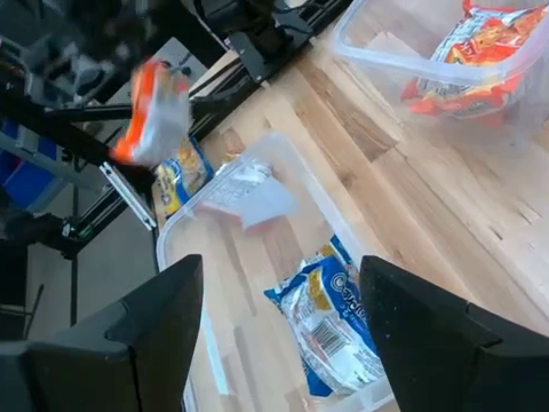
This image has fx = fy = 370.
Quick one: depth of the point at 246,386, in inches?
17.0

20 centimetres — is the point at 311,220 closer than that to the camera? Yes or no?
No.

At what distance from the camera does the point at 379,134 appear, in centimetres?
47.9

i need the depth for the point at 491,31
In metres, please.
0.370

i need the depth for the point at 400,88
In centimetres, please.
48.2

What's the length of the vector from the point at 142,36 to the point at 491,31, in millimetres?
355

